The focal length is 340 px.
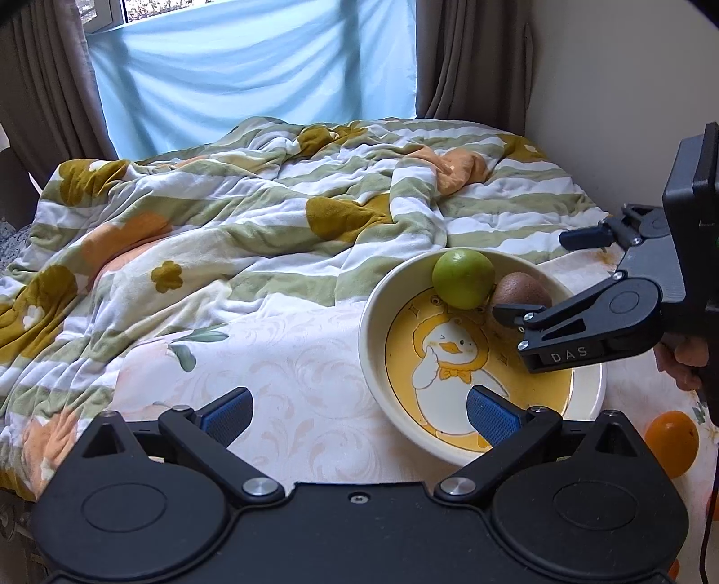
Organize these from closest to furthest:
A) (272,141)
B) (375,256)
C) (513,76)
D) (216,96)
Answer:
1. (375,256)
2. (272,141)
3. (513,76)
4. (216,96)

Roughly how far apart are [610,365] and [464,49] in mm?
1211

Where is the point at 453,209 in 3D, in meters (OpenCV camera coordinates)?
(0.207, -0.233, 0.700)

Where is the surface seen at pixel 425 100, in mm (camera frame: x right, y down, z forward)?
(258, -841, 1113)

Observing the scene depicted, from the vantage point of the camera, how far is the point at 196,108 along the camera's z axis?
1.022 meters

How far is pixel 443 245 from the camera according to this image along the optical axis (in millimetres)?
566

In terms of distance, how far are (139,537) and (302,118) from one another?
141.2 cm

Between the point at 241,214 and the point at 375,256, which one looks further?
the point at 241,214

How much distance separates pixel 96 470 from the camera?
0.052 m

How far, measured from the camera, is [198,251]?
1.865 feet

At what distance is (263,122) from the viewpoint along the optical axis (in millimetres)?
970

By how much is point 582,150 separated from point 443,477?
1.121 m

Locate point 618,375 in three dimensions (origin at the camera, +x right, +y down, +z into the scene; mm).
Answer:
(231, 55, 232)

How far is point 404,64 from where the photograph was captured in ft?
3.538

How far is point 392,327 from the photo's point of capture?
26.4 cm

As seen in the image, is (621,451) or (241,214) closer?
(621,451)

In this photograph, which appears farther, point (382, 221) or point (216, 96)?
point (216, 96)

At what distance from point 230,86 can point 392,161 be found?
2.605 ft

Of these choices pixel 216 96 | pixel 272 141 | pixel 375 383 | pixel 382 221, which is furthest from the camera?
pixel 216 96

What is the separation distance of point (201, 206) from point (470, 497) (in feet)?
2.576

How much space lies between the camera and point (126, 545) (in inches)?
1.42

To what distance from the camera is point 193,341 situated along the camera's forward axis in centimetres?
27.6
